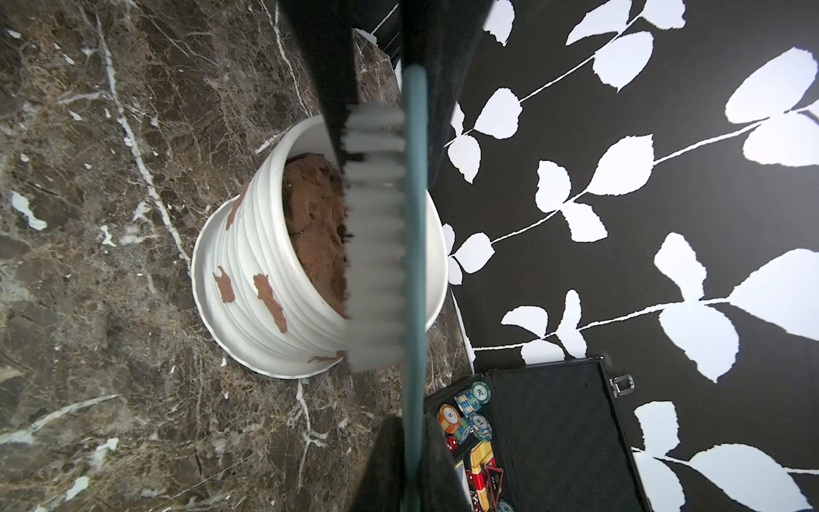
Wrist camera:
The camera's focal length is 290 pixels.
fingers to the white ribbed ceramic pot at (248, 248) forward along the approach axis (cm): 13
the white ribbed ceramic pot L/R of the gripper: left
